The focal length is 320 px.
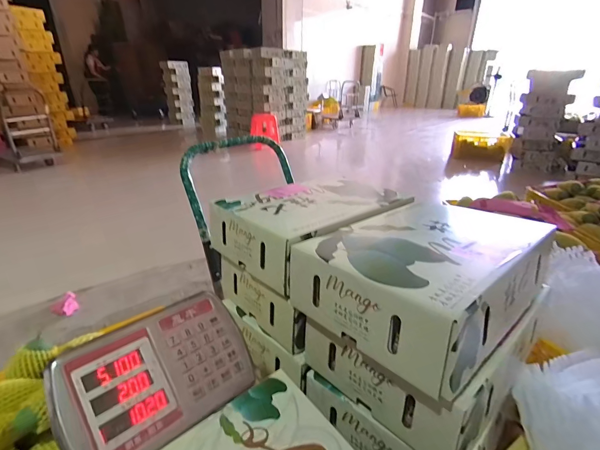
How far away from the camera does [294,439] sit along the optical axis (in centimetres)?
39.5

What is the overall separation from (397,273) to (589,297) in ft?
2.279

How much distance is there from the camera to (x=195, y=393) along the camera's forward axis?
44.0 centimetres

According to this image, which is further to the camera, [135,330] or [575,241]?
[575,241]

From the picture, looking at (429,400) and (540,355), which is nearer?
(429,400)

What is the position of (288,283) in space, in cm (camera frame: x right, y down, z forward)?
(-2.1, 10.6, 57.6)

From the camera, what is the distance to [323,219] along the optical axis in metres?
0.644

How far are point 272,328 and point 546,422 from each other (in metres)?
0.495

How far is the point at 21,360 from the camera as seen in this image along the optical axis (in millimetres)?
665

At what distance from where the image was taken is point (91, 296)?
56.56 inches

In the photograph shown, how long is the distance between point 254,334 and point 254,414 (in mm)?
304

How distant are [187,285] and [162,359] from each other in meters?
1.093

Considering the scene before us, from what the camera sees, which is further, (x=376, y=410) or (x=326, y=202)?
(x=326, y=202)

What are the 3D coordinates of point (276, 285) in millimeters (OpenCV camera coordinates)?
(-45, 115, 606)

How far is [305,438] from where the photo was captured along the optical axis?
396mm

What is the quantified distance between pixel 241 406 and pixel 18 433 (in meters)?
0.483

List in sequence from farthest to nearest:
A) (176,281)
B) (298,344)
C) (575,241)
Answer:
(176,281), (575,241), (298,344)

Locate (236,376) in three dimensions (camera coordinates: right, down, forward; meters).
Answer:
(-0.095, 0.227, 0.477)

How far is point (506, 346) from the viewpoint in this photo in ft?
1.620

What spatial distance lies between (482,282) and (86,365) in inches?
20.38

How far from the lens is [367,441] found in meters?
0.523

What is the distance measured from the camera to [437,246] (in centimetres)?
52.6

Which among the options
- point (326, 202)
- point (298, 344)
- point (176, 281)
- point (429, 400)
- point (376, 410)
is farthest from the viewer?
point (176, 281)
